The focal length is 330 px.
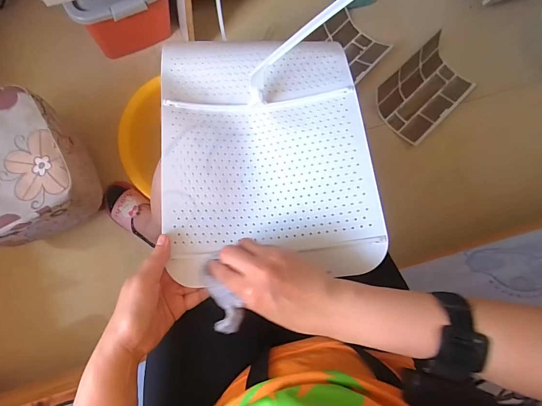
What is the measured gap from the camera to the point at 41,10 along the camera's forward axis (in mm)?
955

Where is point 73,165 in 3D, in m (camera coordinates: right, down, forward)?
(-0.405, -0.077, 0.640)

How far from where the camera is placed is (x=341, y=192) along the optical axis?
1.378ft

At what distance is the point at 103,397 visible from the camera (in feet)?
0.976

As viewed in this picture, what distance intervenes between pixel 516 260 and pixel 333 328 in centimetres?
47.4

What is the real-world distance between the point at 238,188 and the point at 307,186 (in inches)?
3.52

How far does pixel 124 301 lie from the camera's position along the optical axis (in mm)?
329

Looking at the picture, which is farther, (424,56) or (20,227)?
(424,56)

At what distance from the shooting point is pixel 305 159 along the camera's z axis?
440 mm

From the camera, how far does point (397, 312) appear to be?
12.11 inches

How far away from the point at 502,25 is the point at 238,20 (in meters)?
0.954

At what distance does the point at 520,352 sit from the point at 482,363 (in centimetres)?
3.8

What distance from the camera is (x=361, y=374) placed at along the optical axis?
1.122 ft

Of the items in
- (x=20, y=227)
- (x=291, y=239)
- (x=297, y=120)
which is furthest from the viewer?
(x=20, y=227)

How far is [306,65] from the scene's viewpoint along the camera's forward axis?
488mm

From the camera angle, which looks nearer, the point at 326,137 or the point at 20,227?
the point at 326,137

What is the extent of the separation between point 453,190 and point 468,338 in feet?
2.778

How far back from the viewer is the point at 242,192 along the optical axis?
43.4 cm

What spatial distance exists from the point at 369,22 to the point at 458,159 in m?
0.526

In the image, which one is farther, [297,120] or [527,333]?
[297,120]

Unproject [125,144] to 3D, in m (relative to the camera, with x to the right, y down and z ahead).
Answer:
(-0.369, -0.149, 0.804)

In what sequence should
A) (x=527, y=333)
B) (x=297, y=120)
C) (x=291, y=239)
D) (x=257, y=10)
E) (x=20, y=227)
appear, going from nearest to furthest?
(x=527, y=333) < (x=291, y=239) < (x=297, y=120) < (x=20, y=227) < (x=257, y=10)

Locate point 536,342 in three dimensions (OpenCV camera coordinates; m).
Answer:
(0.214, 0.113, 0.290)
